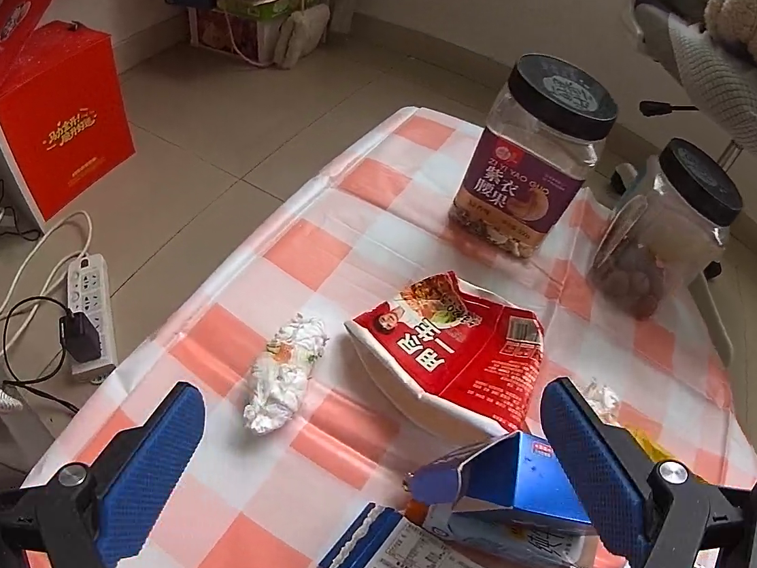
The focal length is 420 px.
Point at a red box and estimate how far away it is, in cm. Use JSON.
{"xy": [55, 111], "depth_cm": 54.7}
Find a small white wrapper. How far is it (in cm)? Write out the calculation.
Pixel: (283, 371)
Edges: (254, 362), (306, 385)
Apparent span = sqrt((306 - 254)^2 + (385 - 362)^2) = 57 px
True span ≈ 3.8 cm
Distance from the camera = focal length * true span / apparent span = 420 * 3.8 / 57 = 28.0 cm
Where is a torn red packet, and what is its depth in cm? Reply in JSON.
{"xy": [449, 351], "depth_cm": 27.8}
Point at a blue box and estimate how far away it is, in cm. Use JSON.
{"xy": [510, 487], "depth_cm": 16.2}
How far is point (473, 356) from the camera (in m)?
0.27
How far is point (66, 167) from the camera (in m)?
0.64
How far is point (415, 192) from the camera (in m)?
0.42
